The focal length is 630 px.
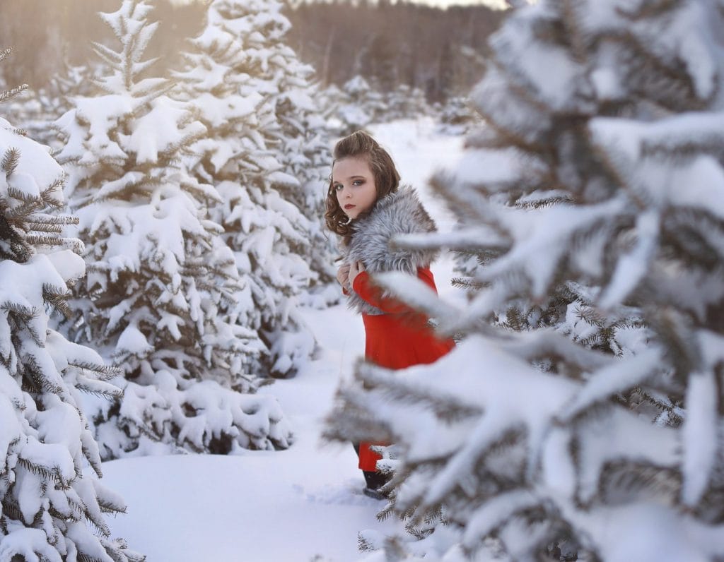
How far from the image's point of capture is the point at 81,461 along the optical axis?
2723 mm

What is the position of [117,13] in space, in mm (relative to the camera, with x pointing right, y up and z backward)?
(-1911, 2088, -4938)

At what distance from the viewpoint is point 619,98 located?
970 mm

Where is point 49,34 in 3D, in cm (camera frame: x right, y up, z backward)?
(-1300, 1026, -2636)

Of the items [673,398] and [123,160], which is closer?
[673,398]

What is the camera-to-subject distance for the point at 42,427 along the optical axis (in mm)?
2590

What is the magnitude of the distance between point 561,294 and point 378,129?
34.1 m

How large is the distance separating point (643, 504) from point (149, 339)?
4479 millimetres

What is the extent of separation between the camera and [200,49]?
26.1ft

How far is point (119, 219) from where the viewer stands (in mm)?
4703

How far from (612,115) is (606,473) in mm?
565

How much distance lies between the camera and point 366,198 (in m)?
3.54

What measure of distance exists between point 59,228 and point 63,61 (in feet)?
81.9

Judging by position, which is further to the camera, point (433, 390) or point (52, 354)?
point (52, 354)

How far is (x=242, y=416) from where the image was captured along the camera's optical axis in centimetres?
510

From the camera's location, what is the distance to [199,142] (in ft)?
21.0

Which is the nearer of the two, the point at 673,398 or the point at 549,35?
the point at 549,35

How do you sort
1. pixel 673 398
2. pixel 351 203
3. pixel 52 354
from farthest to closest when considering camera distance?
1. pixel 351 203
2. pixel 52 354
3. pixel 673 398

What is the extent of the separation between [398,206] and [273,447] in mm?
2825

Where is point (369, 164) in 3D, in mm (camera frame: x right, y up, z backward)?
(41, 654, -3537)

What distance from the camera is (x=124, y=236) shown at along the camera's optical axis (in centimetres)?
471

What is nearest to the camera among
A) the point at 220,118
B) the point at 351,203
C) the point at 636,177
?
the point at 636,177

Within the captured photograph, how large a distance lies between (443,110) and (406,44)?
37.1 ft
